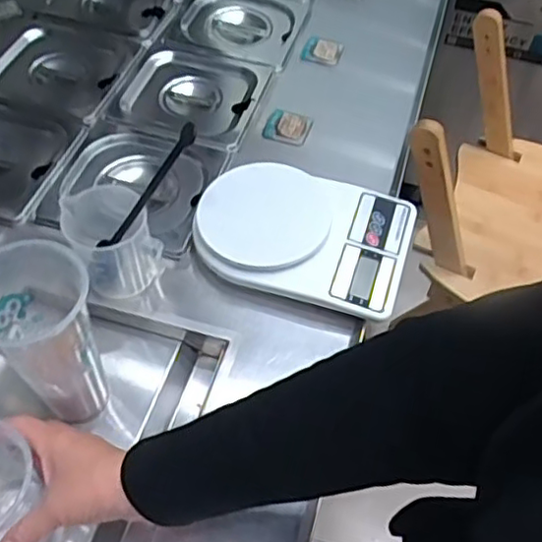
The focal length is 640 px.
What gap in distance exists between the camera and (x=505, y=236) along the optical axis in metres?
0.903

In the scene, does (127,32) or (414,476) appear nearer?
(414,476)

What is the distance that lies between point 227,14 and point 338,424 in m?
0.664

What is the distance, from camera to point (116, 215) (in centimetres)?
60.2

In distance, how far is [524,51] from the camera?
3.786 feet

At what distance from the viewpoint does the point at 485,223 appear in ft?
3.010

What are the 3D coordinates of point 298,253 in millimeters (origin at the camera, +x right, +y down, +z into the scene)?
(28, -18, 624)

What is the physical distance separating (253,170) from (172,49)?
0.257 metres

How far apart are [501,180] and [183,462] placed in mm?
734

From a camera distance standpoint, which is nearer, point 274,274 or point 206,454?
point 206,454

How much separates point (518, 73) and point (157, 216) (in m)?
0.843

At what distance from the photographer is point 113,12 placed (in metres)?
0.839

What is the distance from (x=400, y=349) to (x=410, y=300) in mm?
1130

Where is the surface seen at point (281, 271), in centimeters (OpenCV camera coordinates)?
(1.2, -0.1, 61.3)

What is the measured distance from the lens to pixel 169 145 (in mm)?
736

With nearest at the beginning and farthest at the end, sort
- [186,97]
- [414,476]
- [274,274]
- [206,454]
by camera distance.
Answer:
[414,476]
[206,454]
[274,274]
[186,97]

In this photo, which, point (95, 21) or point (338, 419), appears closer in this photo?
point (338, 419)

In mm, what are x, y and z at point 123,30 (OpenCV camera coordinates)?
(-190, -315, 831)

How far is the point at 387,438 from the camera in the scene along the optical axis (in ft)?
1.216

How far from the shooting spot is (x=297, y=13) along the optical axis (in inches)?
35.18

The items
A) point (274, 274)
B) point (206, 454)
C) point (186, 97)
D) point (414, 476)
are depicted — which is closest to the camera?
point (414, 476)

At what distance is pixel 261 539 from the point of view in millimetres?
508

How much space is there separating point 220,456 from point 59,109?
518mm
